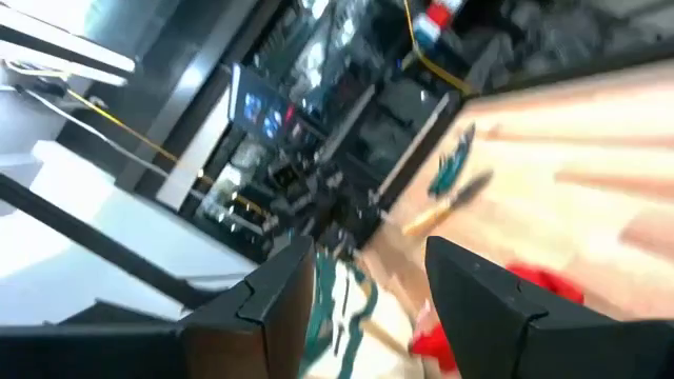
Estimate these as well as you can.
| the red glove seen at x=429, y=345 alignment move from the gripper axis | right 60 millimeters, down 166 millimeters |
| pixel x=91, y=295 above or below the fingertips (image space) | below |
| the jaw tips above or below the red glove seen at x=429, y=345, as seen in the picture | above |
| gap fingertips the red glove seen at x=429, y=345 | 216 millimeters |
